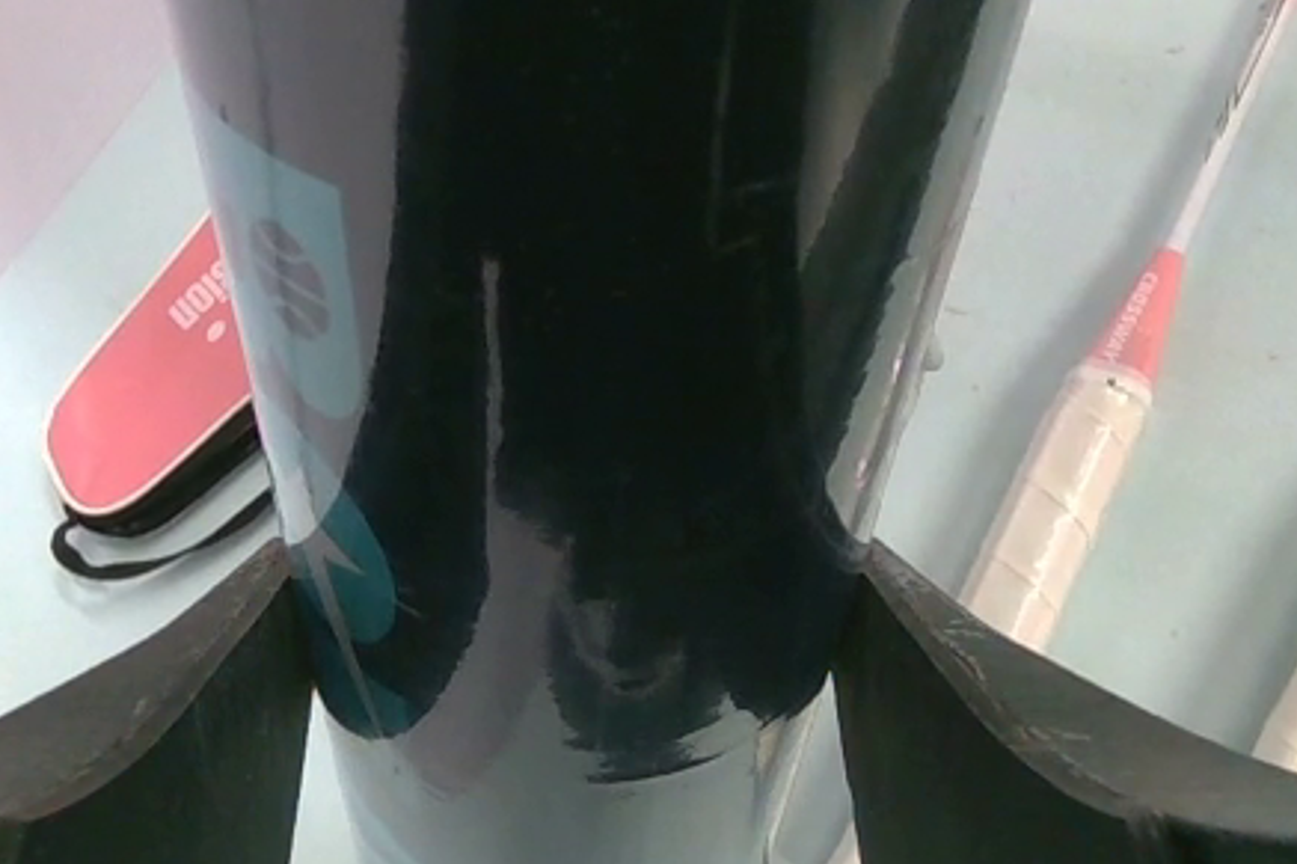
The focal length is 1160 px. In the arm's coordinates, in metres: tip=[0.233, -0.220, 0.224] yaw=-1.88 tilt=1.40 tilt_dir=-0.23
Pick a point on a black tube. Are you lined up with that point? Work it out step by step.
Black tube: pixel (592, 129)
Going straight down, the gripper lands at: (935, 798)
Offset right in the picture ≈ 0.039 m (measured parallel to the ground, though from here the point appears left of the landing spot)
Offset up in the picture ≈ -0.007 m (measured parallel to the ground, though from here the point appears above the landing spot)
Picture right, in the arm's axes = (cos(yaw), sin(yaw)) = (cos(-1.88), sin(-1.88)) = (-0.304, -0.953)
Picture up, in the arm's axes = (-sin(yaw), cos(yaw)) = (0.953, -0.304)
Move = offset right × picture right + offset up × picture up = 0.039 × (-0.304, -0.953) + (-0.007) × (0.953, -0.304) = (-0.019, -0.035) m
Target = tip + move = (0.233, -0.220) + (-0.019, -0.035) = (0.214, -0.255) m
Length of the move = √((-0.019)² + (-0.035)²) = 0.040 m
Lined up (within 0.02 m)? 0.040 ≥ 0.02, so no
